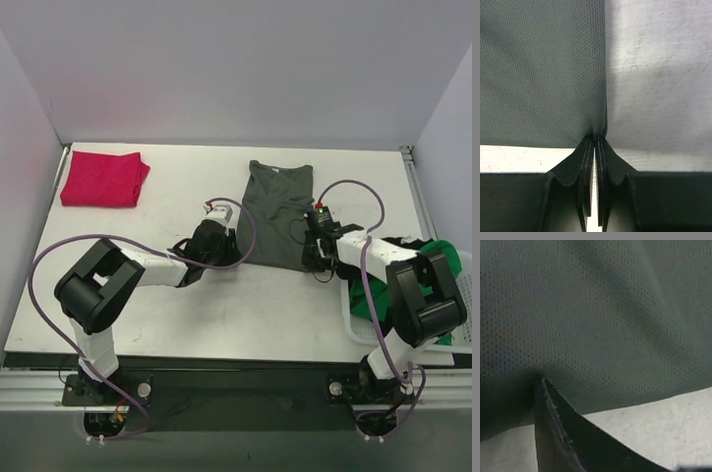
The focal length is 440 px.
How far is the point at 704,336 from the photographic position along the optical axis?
0.675 ft

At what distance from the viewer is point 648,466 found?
0.080 metres

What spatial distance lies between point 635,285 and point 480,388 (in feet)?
0.246

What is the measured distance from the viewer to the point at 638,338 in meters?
0.187

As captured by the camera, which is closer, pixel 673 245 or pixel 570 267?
pixel 570 267

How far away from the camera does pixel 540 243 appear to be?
6.41 inches

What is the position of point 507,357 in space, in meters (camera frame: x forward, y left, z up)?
(0.156, 0.032, 0.000)

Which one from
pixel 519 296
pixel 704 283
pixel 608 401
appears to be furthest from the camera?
pixel 704 283

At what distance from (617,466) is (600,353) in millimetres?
100

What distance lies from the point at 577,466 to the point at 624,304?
0.372 feet

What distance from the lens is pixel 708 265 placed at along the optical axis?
0.205 m

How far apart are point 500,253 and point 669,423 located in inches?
4.02

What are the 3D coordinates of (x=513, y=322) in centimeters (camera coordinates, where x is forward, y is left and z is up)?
(15.8, 3.0, 1.2)

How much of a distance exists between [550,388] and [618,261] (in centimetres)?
7.0

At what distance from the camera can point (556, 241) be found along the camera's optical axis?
166mm

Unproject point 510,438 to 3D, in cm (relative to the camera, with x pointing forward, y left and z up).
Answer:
(16.0, 3.2, -3.0)

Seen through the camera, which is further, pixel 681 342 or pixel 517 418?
pixel 681 342

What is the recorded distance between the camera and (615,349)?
0.181 m

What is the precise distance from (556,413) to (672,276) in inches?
4.29

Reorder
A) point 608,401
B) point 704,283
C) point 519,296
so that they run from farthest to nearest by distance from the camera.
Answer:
point 704,283
point 608,401
point 519,296

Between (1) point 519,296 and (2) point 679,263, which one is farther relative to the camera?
(2) point 679,263

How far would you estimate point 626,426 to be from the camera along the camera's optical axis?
18.6 cm

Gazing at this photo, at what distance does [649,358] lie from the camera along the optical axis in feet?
0.624
